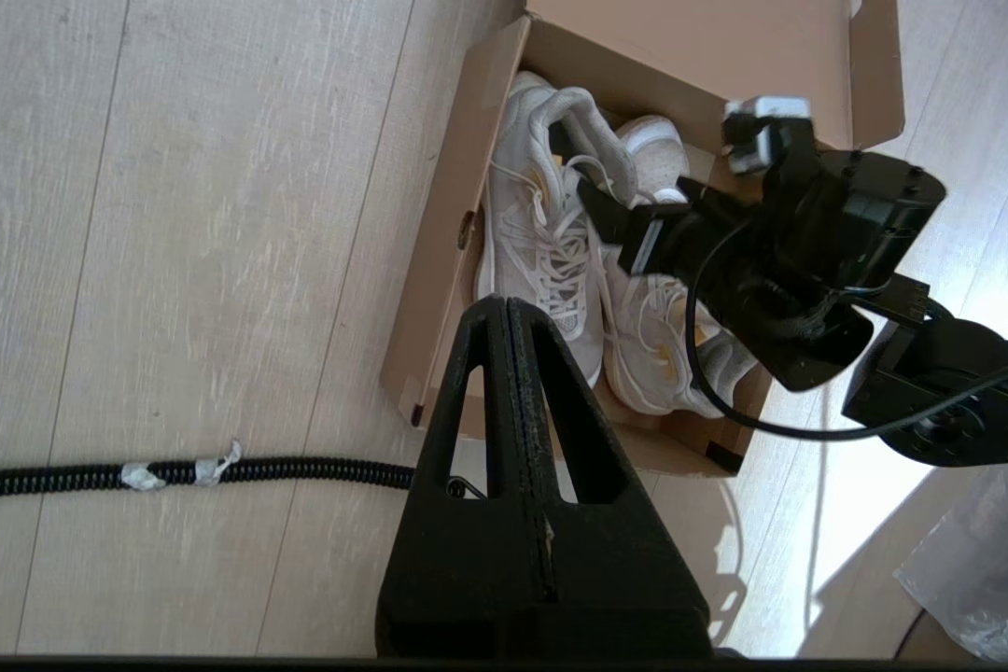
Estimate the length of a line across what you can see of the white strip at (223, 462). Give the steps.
Physical size ≈ 4.4 cm
Opposite edges: (195, 479), (241, 452)
Size in the image = √((241 - 195)² + (479 - 452)²) = 53 px
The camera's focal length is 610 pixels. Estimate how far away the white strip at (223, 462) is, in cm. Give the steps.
Distance from the camera = focal length × physical size / size in the image = 610 × 4.4 / 53 = 50.6 cm
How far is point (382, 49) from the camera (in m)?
0.509
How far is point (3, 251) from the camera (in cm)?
45.7
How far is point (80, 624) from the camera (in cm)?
53.9
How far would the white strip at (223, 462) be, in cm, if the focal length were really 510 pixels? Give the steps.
Distance from the camera = focal length × physical size / size in the image = 510 × 4.4 / 53 = 42.3 cm
